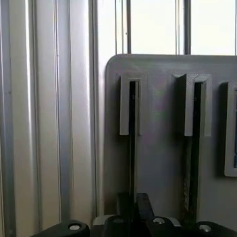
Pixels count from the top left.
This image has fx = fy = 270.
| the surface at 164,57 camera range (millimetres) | 171 |
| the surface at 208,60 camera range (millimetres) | 171 |
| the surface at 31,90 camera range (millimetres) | 181 |
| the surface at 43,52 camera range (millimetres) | 180 |
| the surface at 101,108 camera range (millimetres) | 179 |
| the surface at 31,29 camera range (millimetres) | 180 |
